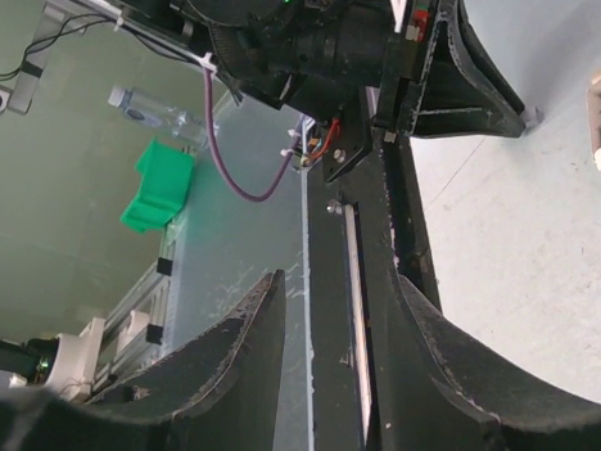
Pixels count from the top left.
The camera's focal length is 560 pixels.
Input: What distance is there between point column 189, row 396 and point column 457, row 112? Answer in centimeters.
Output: They're about 33.5 centimeters apart.
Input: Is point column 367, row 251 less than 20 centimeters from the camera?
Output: No.
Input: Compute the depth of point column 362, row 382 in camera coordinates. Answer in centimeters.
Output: Approximately 43.4 centimeters.
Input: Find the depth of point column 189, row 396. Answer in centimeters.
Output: I'd say 7.3 centimeters.
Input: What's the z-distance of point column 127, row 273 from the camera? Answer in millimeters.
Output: The camera is 1836 millimeters from point column 127, row 273.
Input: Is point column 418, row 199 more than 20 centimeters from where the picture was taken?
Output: Yes.
